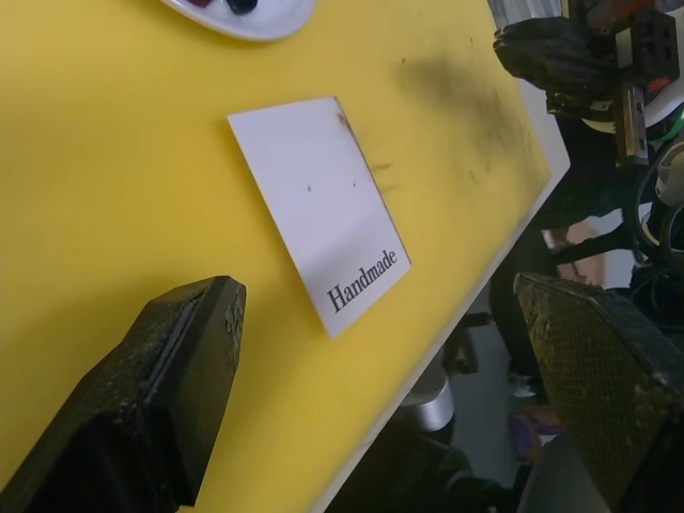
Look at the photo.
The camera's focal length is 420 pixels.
Q: Work out how far the point at (x=672, y=158) is from the camera's viewpoint. In centimetres, please. Answer in JSON.
A: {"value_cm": 29.6}
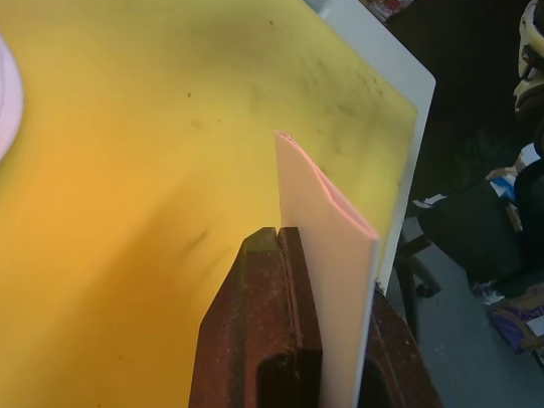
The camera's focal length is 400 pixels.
Q: Work out how far the point at (x=283, y=291) is from the camera's viewpoint. In centimetres, please. Answer in JSON.
A: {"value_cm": 6.7}
